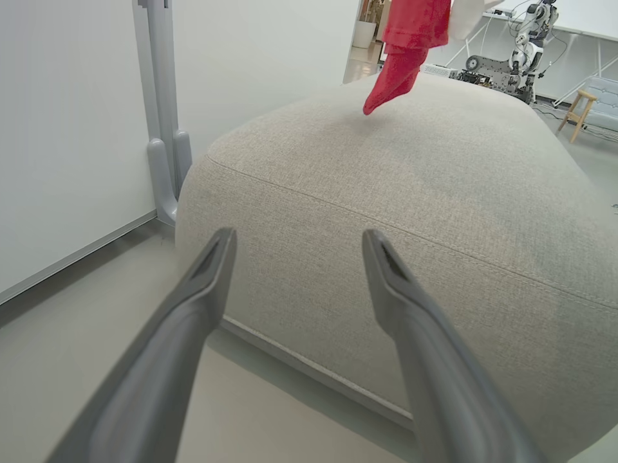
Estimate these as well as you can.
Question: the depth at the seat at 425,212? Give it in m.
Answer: Around 0.316 metres.

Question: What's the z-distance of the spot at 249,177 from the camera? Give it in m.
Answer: I'd say 0.354 metres.

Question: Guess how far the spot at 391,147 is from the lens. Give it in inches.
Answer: Somewhere near 15.5 inches.

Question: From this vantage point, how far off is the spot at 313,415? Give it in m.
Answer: I'd say 0.463 metres.

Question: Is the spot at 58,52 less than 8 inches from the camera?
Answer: No.

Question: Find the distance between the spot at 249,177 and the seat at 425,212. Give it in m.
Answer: Straight line: 0.192 metres.

